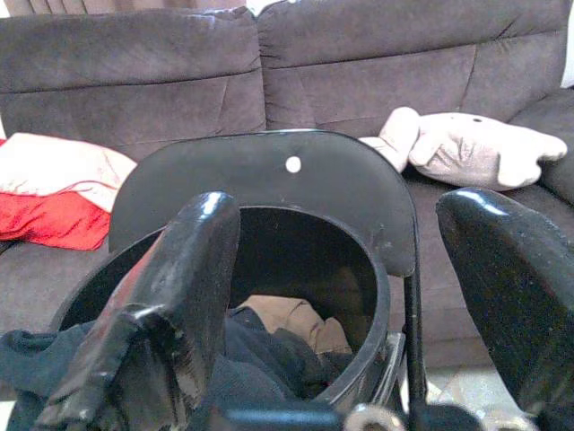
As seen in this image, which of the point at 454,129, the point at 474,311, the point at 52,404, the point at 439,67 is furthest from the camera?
the point at 439,67

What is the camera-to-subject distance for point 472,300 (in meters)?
0.087

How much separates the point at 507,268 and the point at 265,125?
115.0 centimetres

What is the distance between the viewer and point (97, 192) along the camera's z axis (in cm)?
94.7

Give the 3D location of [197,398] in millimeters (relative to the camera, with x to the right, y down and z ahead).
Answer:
(-17, 36, 70)

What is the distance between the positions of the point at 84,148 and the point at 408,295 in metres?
0.980

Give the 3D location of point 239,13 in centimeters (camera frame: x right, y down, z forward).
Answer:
(-14.5, -64.4, 116.8)

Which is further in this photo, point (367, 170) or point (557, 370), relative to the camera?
point (367, 170)

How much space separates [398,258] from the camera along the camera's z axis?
48.5 cm

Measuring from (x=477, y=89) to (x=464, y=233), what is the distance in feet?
3.886

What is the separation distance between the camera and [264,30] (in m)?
1.141

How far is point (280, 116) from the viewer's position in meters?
1.150

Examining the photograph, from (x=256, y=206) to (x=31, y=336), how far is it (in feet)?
1.009

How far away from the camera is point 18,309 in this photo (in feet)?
2.685

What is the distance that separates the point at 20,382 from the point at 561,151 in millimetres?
1035

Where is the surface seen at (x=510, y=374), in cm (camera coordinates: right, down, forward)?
(4.5, 3.2, 7.2)

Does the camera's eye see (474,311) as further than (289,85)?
No

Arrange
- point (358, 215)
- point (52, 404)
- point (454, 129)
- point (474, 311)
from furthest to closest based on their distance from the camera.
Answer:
point (454, 129) > point (358, 215) > point (474, 311) > point (52, 404)

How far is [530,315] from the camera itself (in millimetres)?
65

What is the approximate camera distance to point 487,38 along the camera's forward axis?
1071mm

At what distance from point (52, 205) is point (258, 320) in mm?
691

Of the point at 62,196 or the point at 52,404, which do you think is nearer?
the point at 52,404

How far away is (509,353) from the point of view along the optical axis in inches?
2.84
